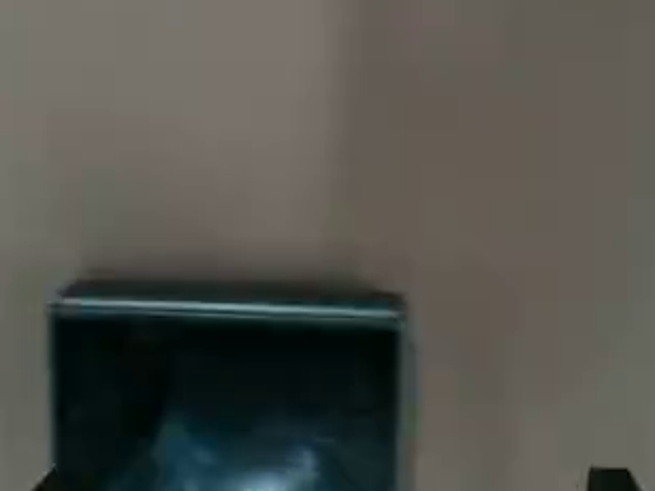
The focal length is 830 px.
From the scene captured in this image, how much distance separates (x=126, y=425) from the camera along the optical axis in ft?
0.580

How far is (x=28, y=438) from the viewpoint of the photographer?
0.190m

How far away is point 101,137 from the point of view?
17.7 centimetres

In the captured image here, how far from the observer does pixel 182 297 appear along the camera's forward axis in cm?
17.4

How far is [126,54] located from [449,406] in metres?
0.101

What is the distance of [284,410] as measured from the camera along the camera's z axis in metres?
0.174

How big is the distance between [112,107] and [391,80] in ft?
0.192

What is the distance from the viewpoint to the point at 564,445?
18.1 cm

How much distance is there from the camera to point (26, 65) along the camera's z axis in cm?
17.5

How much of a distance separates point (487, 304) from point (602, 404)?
0.112 ft

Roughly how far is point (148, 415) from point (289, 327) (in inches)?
1.38

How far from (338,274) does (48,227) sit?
6.3cm

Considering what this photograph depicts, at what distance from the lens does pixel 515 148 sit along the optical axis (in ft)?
0.558

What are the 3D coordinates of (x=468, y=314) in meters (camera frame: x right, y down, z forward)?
(0.030, 0.015, 0.177)

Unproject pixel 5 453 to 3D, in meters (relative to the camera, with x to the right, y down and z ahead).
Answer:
(-0.071, 0.046, 0.191)

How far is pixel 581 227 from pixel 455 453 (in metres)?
0.057

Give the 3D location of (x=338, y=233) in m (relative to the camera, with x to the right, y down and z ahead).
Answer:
(0.003, -0.003, 0.177)

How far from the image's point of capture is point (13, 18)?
17.4 cm
